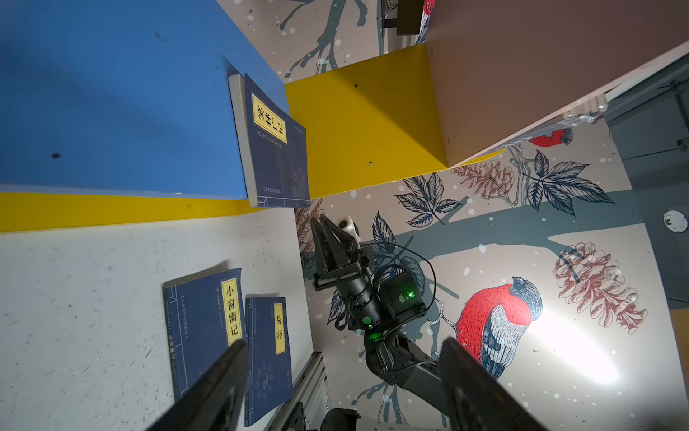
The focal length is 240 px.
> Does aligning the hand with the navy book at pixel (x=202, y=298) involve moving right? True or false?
False.
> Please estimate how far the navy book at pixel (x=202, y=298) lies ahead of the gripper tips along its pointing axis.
191 millimeters in the pointing direction.
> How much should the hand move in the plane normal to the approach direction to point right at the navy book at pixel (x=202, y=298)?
Move 193 millimeters left and 166 millimeters down.
